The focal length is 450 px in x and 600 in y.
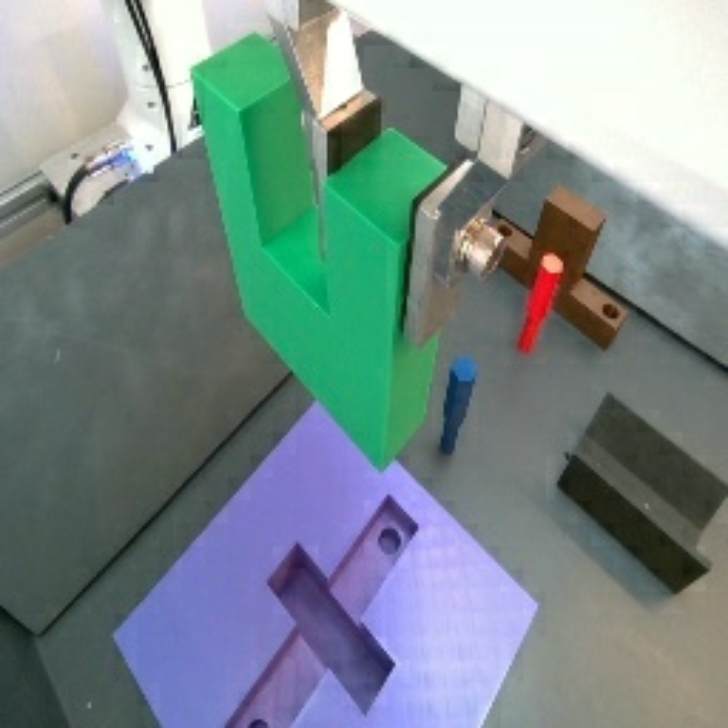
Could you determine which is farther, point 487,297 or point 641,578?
point 487,297

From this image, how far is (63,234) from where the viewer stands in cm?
37.6

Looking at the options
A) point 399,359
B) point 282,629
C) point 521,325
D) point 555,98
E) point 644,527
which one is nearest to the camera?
point 555,98

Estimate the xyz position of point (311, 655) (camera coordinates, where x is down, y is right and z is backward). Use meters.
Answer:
(0.167, -0.034, -0.343)

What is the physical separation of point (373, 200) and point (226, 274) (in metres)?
0.353

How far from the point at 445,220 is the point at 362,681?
31.9 centimetres

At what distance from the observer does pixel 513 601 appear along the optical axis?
13.41 inches

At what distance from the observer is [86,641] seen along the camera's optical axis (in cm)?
37.7

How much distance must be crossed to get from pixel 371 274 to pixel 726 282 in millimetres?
550

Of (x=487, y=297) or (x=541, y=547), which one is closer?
(x=541, y=547)

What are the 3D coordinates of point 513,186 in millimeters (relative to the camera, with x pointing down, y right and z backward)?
(-192, 223, -625)

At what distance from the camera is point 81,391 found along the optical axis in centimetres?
38.6

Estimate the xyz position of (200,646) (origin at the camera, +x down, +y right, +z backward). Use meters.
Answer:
(0.155, -0.114, -0.325)

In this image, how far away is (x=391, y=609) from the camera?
0.338m

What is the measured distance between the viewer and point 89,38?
0.689m

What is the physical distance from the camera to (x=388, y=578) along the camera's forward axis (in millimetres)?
350

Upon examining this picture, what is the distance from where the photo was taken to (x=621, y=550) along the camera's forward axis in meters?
0.414

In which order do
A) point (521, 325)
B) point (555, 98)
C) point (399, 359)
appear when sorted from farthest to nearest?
point (521, 325)
point (399, 359)
point (555, 98)

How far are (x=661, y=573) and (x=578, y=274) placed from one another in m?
0.251

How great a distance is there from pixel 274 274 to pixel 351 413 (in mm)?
58

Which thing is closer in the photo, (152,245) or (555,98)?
(555,98)

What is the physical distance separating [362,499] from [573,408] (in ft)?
0.859

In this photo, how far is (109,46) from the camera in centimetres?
71.5
